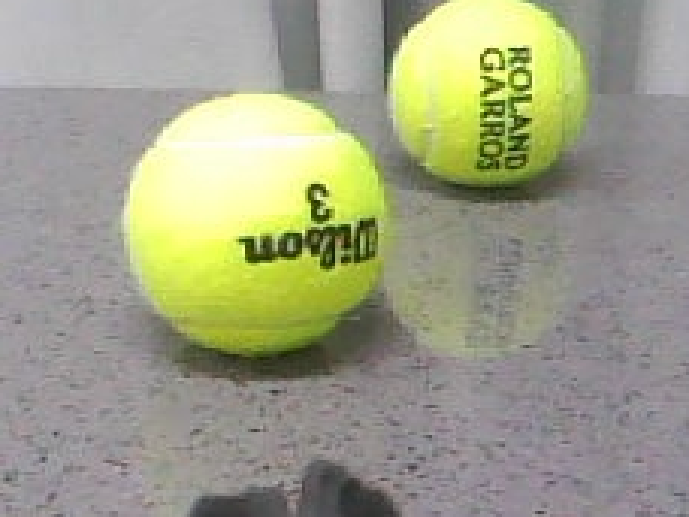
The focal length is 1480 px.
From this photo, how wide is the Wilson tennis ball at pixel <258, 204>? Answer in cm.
6.6

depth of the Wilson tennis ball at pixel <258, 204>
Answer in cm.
35.6

